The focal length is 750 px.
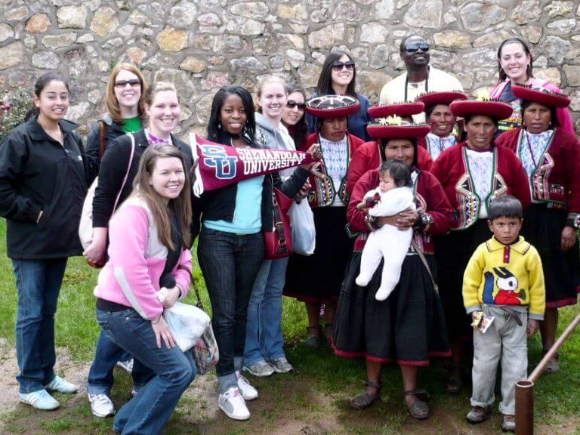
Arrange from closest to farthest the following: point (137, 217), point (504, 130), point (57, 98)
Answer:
point (137, 217) → point (57, 98) → point (504, 130)

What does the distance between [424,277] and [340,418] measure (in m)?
0.91

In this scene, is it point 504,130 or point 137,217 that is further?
point 504,130

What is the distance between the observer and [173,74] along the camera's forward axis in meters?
8.86

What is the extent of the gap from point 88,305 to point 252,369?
187cm

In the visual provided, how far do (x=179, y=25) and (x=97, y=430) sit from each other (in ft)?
19.2

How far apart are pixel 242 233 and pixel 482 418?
1.65 meters

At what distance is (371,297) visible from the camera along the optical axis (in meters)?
4.12

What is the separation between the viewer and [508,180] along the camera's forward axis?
169 inches

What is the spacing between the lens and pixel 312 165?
4.50 meters

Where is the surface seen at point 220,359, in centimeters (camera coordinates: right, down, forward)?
(-39, 80, 421)

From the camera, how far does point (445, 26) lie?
8.07 metres

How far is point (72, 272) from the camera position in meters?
6.77

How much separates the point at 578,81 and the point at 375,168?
4368 millimetres

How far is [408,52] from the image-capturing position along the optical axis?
213 inches

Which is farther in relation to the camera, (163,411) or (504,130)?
(504,130)

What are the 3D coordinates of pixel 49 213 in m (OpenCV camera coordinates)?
(-1.33, -0.02, 4.12)

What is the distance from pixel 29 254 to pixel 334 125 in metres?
1.97

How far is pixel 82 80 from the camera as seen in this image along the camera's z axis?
9011 millimetres

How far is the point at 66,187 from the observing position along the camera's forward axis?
4.17m

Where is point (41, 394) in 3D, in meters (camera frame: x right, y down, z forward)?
(-1.41, 1.01, 4.27)

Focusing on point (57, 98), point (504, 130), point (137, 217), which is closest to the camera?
point (137, 217)

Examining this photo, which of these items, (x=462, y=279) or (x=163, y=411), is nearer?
(x=163, y=411)
